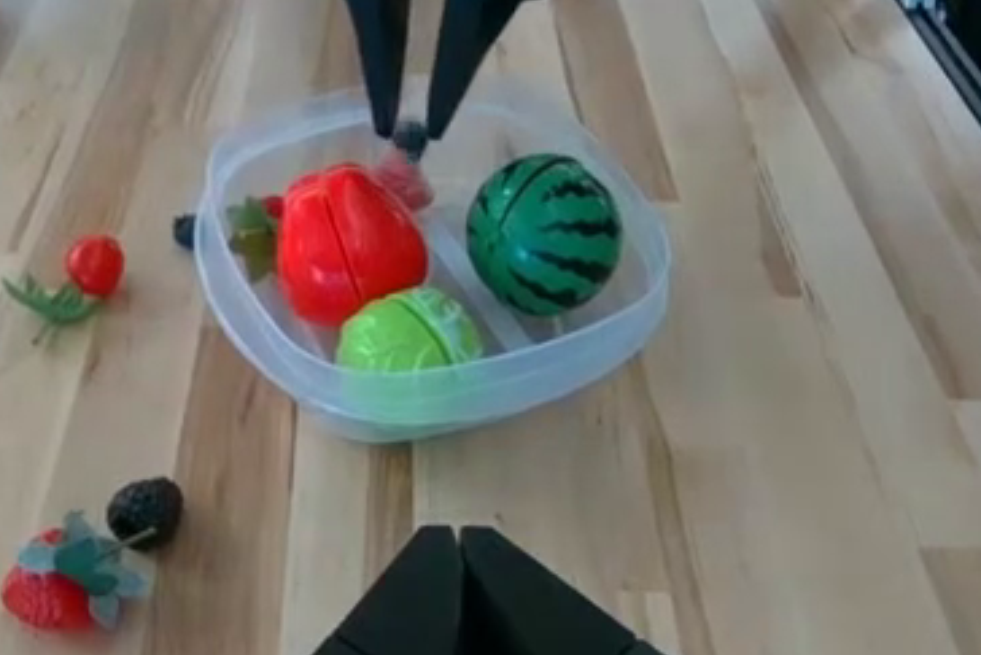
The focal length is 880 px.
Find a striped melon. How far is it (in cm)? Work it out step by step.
Pixel: (543, 214)
Endpoints: (480, 277), (608, 192)
Apparent size = √((608 - 480)² + (277 - 192)²) = 154 px
Real size ≈ 5.7 cm
Distance = focal length × real size / apparent size = 880 × 5.7 / 154 = 32.6 cm
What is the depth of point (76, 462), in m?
0.323
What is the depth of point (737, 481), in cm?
32.9
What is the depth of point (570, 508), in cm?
32.0
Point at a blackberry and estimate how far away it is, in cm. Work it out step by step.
Pixel: (144, 508)
Endpoints: (106, 513), (181, 513)
Apparent size = 181 - 106 = 75 px
Real size ≈ 2.6 cm
Distance = focal length × real size / apparent size = 880 × 2.6 / 75 = 30.5 cm
